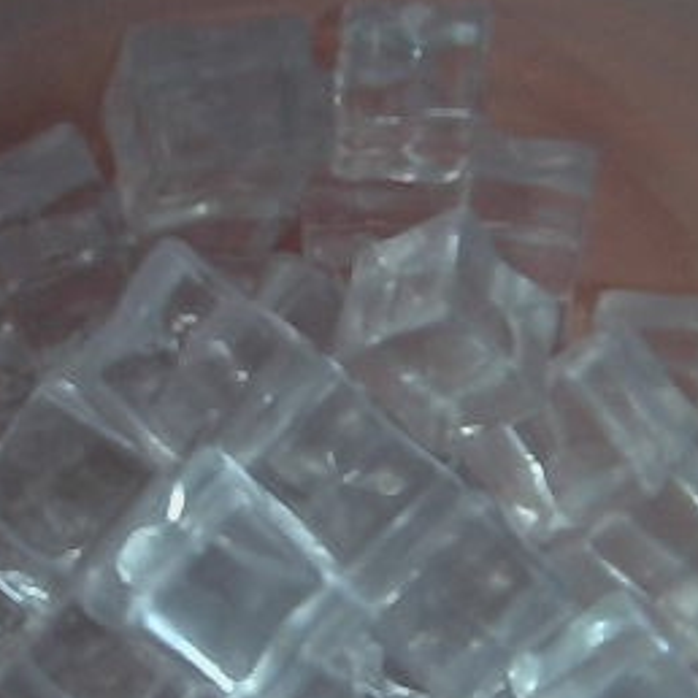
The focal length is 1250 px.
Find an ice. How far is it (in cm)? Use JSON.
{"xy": [447, 331], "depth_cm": 16.7}
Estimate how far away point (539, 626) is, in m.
0.17
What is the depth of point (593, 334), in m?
0.18
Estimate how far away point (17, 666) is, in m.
0.17
